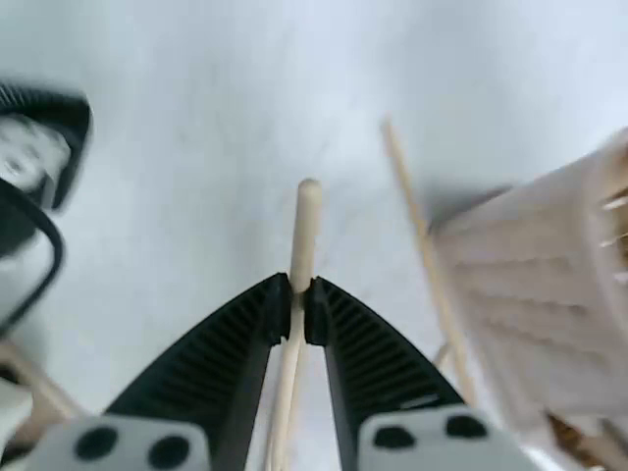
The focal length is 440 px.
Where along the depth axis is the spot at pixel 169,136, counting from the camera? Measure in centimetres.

Somewhere near 25.9 cm.

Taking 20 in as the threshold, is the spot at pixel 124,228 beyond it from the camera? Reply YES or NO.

NO

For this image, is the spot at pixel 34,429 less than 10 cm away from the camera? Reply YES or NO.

NO

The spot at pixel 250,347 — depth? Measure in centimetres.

Roughly 10.3 cm.

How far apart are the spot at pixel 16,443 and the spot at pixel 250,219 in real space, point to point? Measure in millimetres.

I'd say 176 mm.

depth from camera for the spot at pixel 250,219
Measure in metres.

It's roughly 0.256 m from the lens.

